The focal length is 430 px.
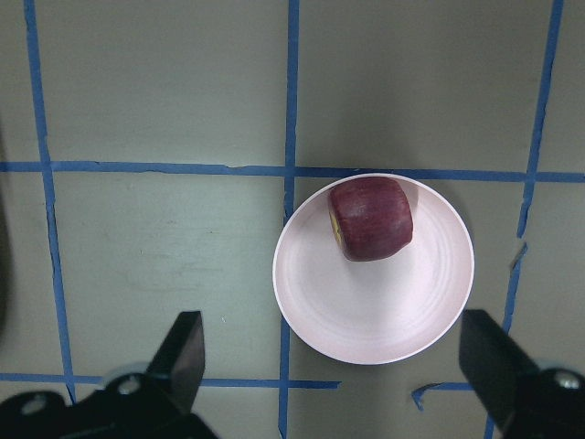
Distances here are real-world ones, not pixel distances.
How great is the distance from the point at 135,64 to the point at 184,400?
1.177 ft

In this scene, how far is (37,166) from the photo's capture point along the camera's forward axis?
1.373 feet

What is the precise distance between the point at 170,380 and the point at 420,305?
0.38 meters

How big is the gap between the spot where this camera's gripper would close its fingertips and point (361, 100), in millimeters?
293

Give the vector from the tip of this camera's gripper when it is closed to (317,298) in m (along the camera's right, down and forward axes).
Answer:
(0.007, 0.046, 0.288)

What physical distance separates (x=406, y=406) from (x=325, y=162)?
11.55 inches

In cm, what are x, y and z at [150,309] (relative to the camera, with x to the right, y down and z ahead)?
(-16.0, 9.8, 45.6)

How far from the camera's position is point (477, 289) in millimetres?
453

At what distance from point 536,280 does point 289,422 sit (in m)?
0.31

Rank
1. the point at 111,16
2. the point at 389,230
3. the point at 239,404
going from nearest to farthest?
1. the point at 389,230
2. the point at 111,16
3. the point at 239,404

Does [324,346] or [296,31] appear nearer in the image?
[296,31]

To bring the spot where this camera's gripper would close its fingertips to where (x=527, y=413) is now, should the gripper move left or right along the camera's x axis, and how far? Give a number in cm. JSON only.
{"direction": "right", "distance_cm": 3.5}

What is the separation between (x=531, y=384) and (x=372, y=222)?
0.25m

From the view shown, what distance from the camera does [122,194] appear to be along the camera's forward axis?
42.6 centimetres

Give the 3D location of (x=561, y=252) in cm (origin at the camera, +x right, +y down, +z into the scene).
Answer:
(27.2, 3.6, 44.4)

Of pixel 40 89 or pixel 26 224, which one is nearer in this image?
pixel 40 89

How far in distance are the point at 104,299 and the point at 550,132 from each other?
483 mm

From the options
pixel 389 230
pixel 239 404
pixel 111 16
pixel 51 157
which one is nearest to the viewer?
pixel 389 230

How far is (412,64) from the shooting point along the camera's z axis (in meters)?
0.40

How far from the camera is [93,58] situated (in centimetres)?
39.5

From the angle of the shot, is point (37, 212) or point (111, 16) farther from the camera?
point (37, 212)

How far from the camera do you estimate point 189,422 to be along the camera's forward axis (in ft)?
0.27

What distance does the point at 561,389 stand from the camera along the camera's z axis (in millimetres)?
96

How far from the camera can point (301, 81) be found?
0.40 m

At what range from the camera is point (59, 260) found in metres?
0.44

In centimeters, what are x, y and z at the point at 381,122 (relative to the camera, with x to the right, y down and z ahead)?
(7.8, -9.2, 41.1)

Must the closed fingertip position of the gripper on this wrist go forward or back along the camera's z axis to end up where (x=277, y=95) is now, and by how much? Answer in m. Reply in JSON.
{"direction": "forward", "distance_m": 0.246}
